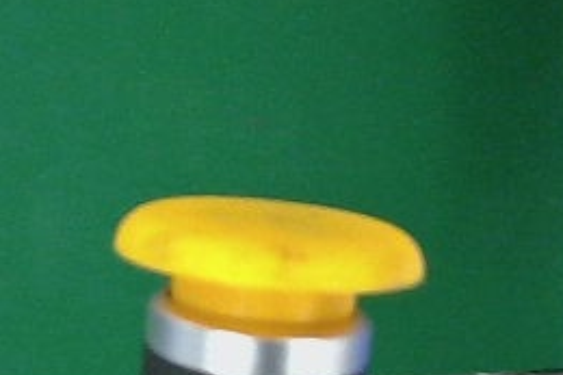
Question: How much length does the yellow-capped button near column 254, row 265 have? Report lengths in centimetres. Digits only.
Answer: 4.3

